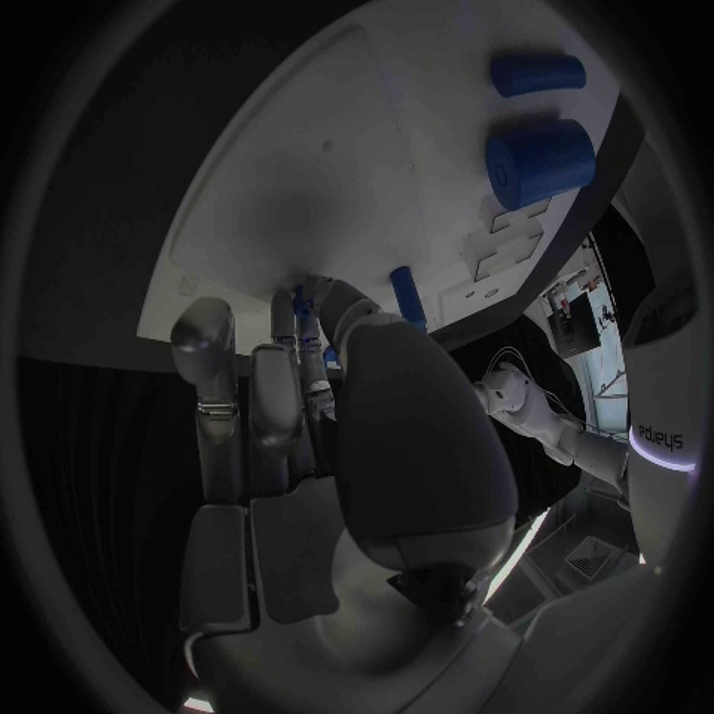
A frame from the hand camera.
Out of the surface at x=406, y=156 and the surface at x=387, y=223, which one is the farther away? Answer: the surface at x=387, y=223
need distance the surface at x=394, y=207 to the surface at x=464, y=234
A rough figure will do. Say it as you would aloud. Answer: nine centimetres
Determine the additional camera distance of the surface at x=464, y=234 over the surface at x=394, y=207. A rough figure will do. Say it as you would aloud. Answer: five centimetres
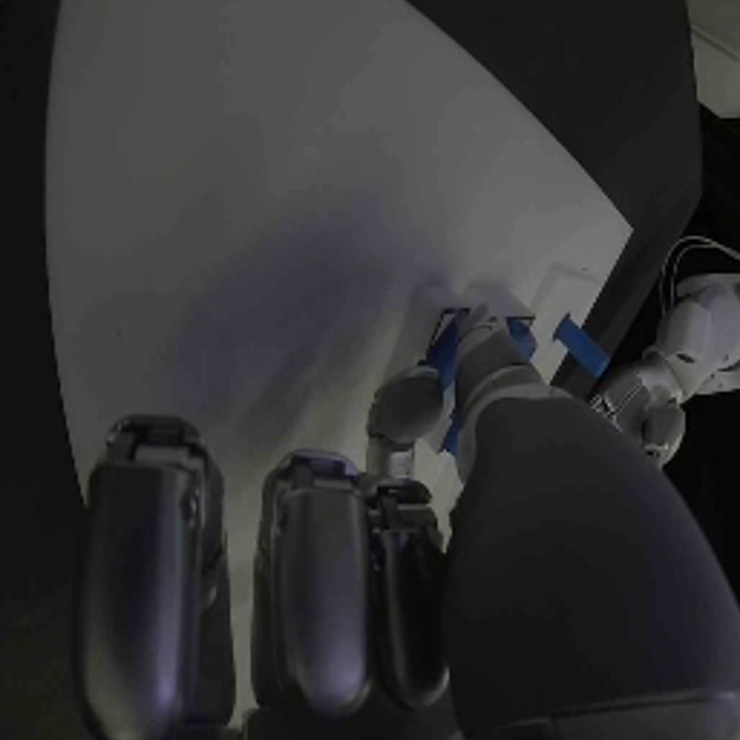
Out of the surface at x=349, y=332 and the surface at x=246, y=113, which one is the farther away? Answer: the surface at x=349, y=332
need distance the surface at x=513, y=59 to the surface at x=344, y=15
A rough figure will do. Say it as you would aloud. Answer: seven centimetres
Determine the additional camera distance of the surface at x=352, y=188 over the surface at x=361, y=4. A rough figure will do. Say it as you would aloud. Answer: three centimetres
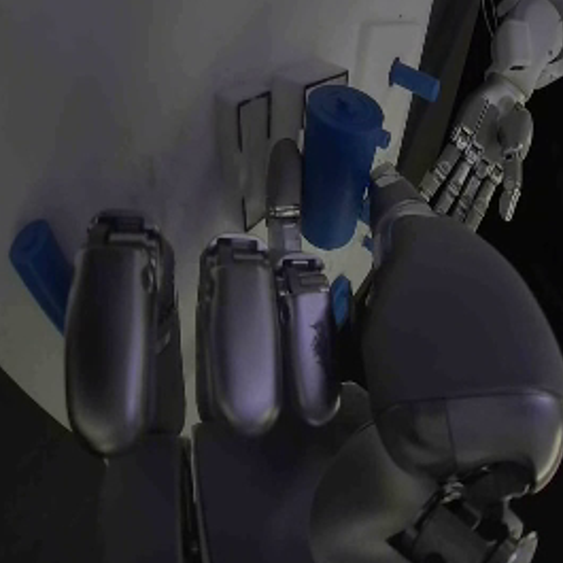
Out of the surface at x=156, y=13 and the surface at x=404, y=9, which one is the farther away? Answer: the surface at x=404, y=9
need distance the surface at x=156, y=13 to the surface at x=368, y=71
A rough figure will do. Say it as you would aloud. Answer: sixteen centimetres
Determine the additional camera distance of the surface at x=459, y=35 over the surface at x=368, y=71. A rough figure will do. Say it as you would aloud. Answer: eighteen centimetres
